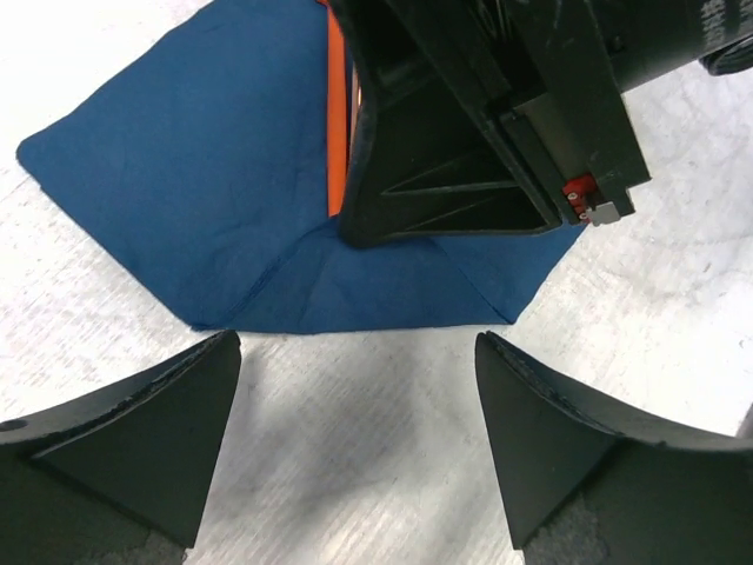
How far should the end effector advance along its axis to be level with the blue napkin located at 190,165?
3.2 in
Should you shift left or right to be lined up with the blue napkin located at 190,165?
left
